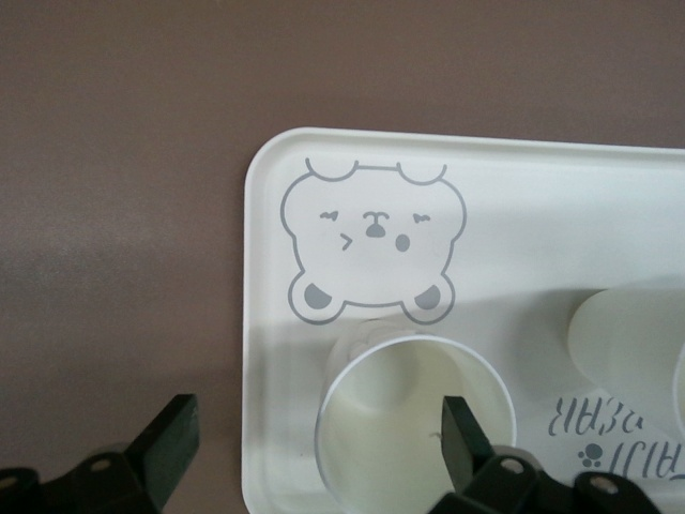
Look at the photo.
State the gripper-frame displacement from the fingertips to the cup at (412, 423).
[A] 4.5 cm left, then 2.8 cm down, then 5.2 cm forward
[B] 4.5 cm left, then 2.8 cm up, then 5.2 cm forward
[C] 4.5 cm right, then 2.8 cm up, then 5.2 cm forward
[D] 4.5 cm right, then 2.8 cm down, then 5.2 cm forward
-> D
